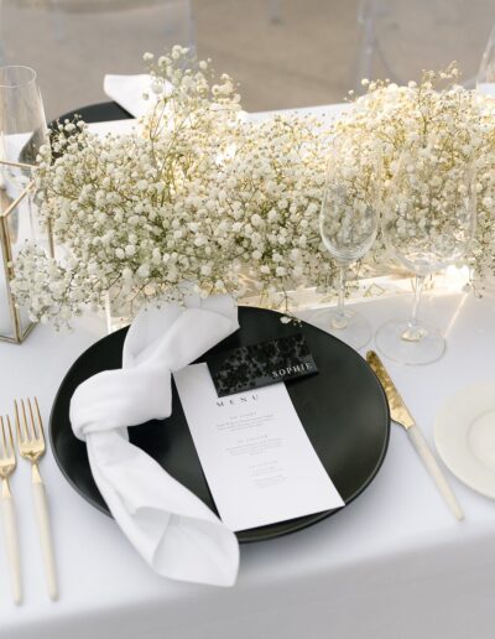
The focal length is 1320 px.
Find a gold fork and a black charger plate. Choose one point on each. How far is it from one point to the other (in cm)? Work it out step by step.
Gold fork: pixel (38, 492), depth ≈ 110.3 cm
Black charger plate: pixel (314, 399), depth ≈ 118.5 cm
Gap in the image plane ≈ 24.5 cm
Depth gap = 118.5 - 110.3 = 8.2 cm
Total distance = sqrt(gap in the image plane^2 + depth gap^2) = sqrt(24.5^2 + 8.2^2) = 25.8 cm
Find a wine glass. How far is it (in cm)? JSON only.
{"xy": [426, 239], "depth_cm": 118.8}
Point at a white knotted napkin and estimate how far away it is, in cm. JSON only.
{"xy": [135, 469], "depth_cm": 108.2}
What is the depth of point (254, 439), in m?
1.147
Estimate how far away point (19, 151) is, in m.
1.372
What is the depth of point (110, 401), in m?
1.123
